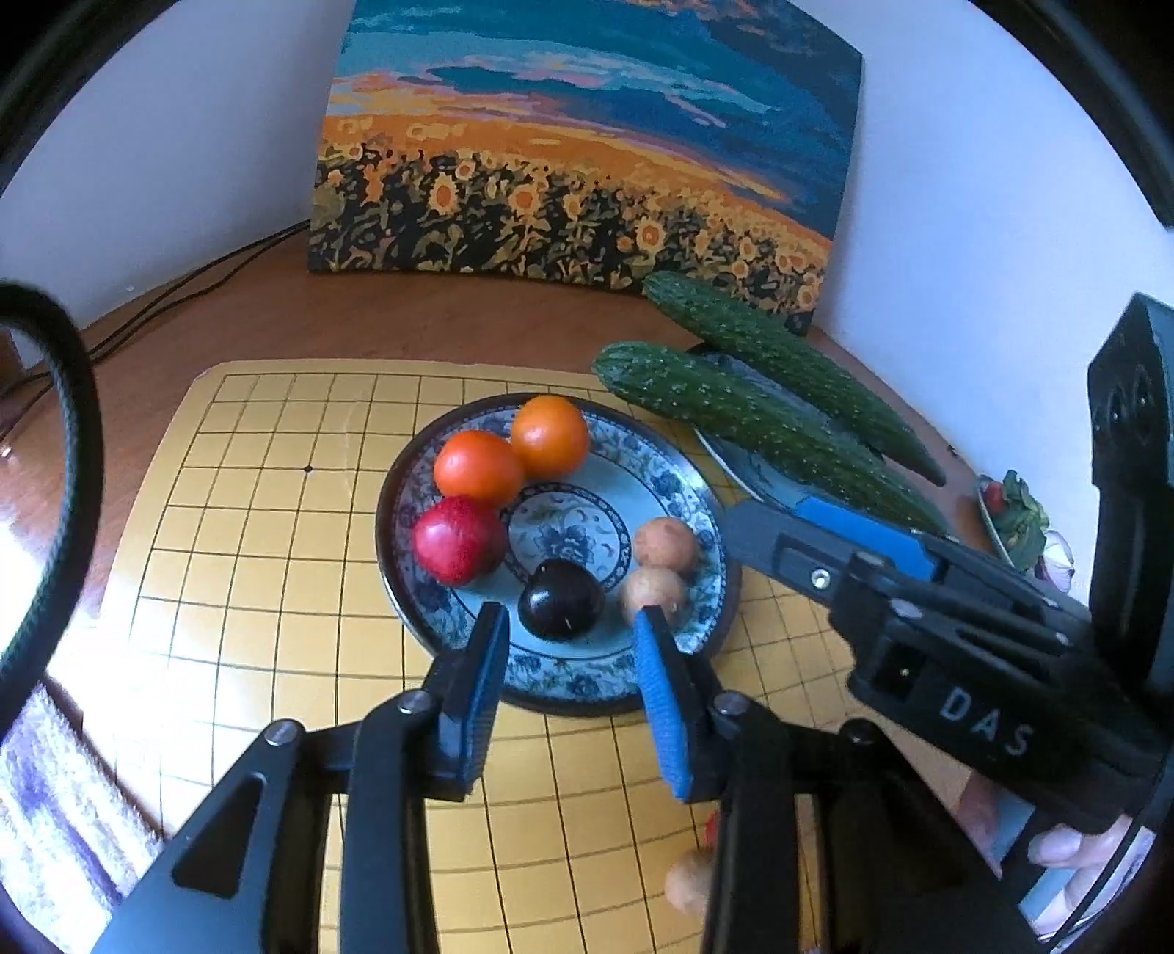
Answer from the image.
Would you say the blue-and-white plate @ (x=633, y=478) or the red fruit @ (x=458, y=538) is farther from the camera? blue-and-white plate
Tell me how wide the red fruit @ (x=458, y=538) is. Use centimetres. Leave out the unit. 3.0
